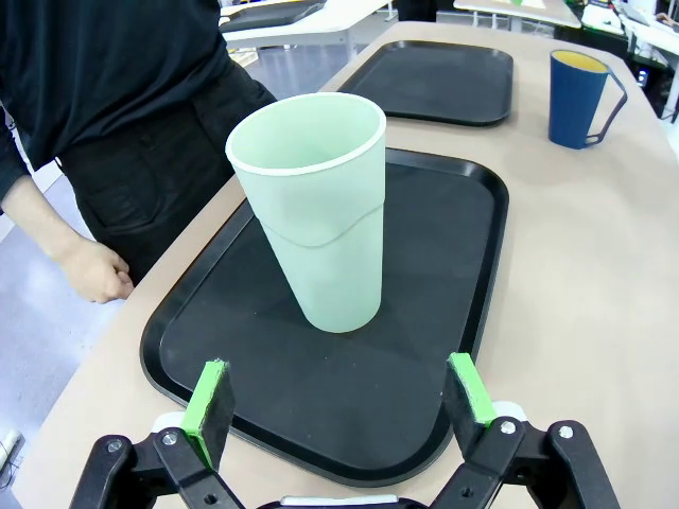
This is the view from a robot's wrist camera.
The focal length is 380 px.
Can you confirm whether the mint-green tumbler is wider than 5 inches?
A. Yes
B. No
B. No
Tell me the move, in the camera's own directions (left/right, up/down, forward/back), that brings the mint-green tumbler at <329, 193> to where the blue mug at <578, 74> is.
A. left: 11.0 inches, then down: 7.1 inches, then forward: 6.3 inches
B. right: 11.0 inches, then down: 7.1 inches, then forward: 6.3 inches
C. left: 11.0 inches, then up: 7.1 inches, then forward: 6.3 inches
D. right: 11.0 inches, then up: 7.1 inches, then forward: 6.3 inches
D. right: 11.0 inches, then up: 7.1 inches, then forward: 6.3 inches
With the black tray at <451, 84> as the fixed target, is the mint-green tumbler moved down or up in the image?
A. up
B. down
A. up
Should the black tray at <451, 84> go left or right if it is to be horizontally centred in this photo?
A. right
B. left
B. left
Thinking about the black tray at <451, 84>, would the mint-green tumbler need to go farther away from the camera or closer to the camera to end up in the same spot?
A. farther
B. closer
A. farther
